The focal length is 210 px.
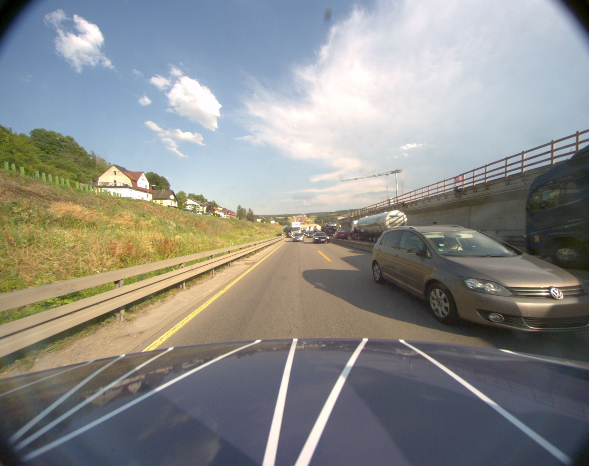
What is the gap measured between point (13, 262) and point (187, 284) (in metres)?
3.83

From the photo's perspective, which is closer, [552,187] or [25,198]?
[552,187]

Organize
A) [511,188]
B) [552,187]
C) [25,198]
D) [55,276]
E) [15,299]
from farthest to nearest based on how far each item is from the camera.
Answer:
[511,188], [25,198], [552,187], [55,276], [15,299]

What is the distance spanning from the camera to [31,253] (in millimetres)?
4987

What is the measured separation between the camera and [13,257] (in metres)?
5.09

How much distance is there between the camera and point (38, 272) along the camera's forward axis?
15.6 feet

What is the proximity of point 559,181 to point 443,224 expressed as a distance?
18.0 m

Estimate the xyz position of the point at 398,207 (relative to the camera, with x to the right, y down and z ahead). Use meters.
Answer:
(15.47, -4.14, 31.21)

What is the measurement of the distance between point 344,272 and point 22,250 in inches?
376

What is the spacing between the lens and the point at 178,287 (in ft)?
16.1

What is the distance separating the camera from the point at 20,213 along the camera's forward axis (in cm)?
854

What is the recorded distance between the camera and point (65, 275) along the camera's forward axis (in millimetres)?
5632

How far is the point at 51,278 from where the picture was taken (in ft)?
14.5

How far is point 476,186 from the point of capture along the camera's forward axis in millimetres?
17652

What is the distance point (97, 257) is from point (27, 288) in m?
1.83

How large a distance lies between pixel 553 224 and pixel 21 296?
15096mm

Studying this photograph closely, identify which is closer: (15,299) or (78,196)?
(15,299)

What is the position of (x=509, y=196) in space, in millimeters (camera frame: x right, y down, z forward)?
(15812, -2869, 15324)

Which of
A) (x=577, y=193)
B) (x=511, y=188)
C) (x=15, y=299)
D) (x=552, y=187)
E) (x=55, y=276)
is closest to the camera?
(x=15, y=299)

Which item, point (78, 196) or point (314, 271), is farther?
point (78, 196)

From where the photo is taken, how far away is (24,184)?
12.0m

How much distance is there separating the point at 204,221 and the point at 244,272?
33.4 meters

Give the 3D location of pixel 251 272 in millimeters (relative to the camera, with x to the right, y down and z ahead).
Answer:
(-1876, 1572, 8801)
